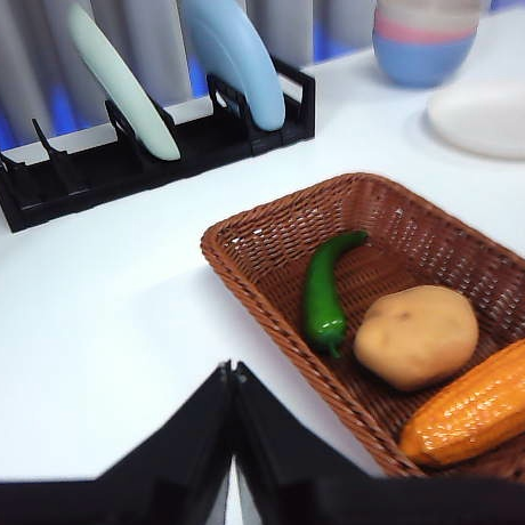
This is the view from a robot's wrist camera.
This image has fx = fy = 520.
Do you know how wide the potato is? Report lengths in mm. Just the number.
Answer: 84
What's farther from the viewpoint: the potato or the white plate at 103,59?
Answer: white plate
